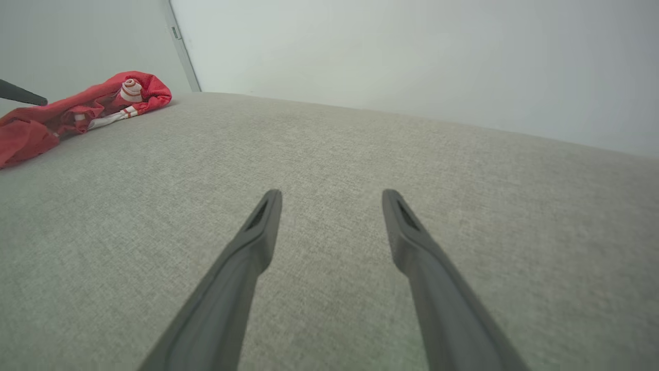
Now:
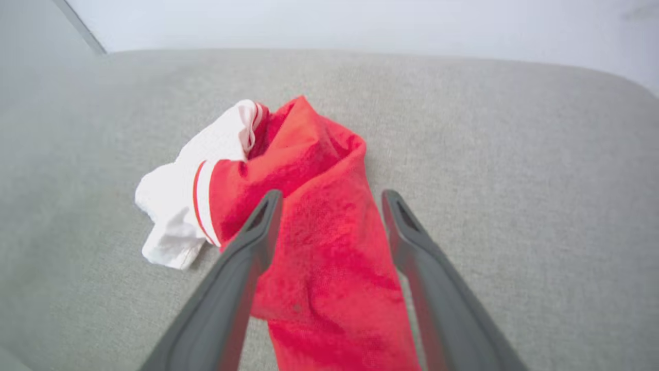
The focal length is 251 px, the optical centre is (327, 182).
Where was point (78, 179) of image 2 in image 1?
[78, 248]
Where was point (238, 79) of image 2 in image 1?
[366, 141]
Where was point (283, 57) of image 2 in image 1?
[430, 124]
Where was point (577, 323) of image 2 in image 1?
out of view
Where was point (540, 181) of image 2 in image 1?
out of view
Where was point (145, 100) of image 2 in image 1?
[228, 145]
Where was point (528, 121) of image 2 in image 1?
out of view
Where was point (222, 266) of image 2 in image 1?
on the gripper
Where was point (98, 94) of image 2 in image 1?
[175, 126]
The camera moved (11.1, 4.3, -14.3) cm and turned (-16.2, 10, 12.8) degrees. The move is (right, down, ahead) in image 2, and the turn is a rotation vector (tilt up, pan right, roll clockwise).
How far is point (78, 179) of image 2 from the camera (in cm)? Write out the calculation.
Same point in image 1: (78, 248)
Lens distortion: too large to triangulate
Depth by eye ~ 28.3 cm
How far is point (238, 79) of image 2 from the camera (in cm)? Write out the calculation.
Same point in image 1: (366, 141)
Lens distortion: small
With the camera's turn undone = (366, 141) rotated by (16.2, -10, -12.8) degrees = (304, 60)
Shift in x = 304 - 238 = 66 px
Pixels from centre = 304 - 327 = -23 px
Depth = (focal length * move right - pixels from centre * move ahead) / shift = (251 * 11.1 - (-23) * (-14.3)) / 66 = (2786.1 - 328.9) / 66 = 2457.2 / 66 = 37.2 cm
